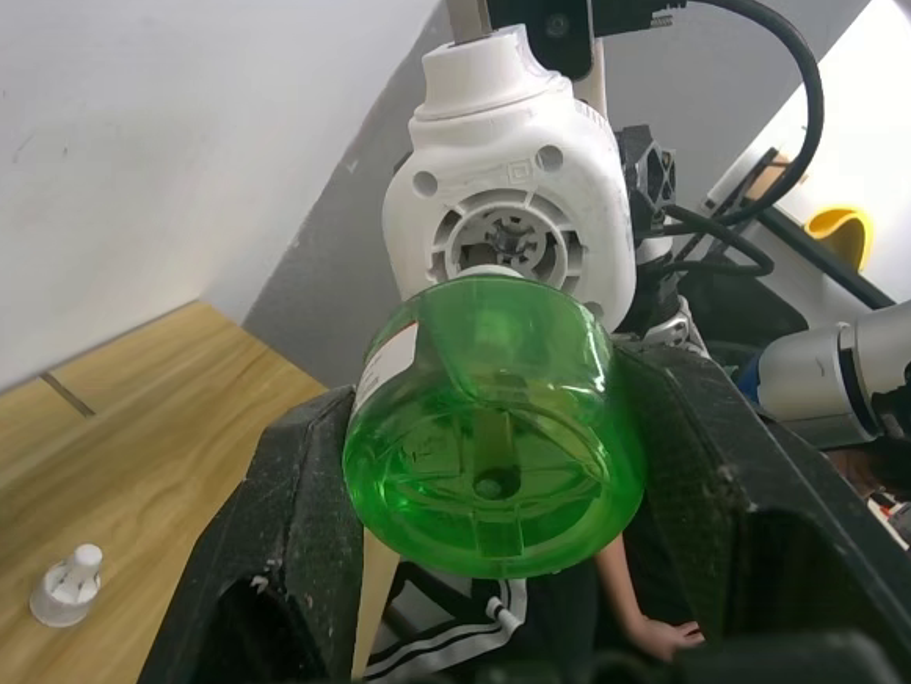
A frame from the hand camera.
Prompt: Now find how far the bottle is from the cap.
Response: ~27.8 cm

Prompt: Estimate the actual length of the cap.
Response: ~4.1 cm

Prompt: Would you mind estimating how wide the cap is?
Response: ~2.6 cm

